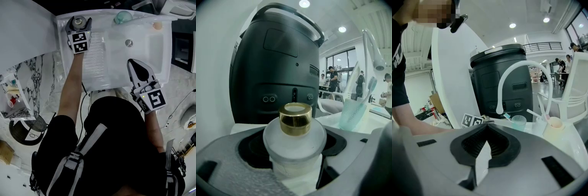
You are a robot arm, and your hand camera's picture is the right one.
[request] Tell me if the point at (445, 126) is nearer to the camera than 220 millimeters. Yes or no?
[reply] No.
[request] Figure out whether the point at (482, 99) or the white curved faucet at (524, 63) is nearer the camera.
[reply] The white curved faucet at (524, 63).
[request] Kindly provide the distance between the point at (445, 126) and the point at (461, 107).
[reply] 393 millimeters.
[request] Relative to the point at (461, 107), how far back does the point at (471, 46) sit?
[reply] 1105 millimeters.
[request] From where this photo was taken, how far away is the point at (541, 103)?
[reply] 506 millimeters.
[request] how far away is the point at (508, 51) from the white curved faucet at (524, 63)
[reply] 305 millimeters.
